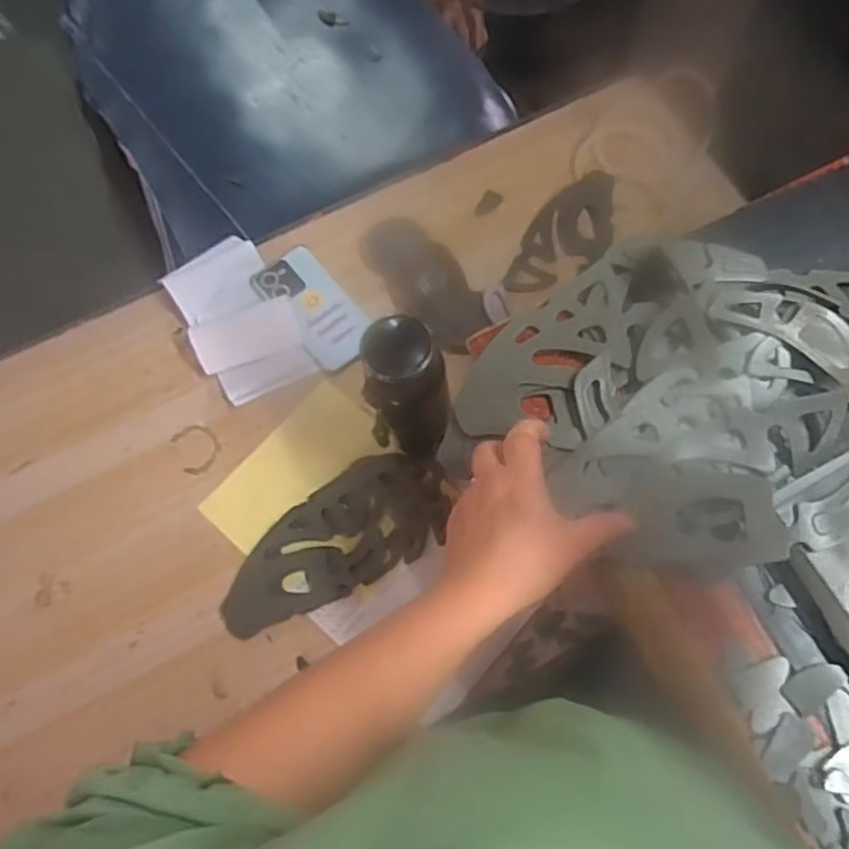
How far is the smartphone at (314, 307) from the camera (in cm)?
81.2
